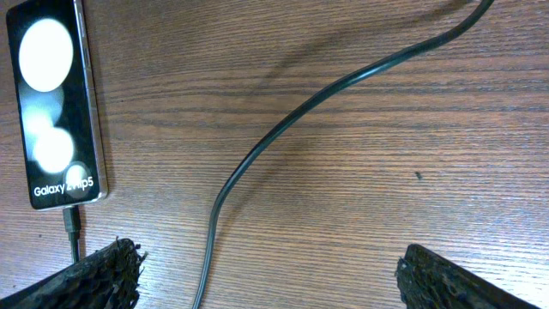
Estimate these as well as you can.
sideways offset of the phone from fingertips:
left by 178 millimetres
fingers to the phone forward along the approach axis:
165 millimetres
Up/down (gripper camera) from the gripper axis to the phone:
up
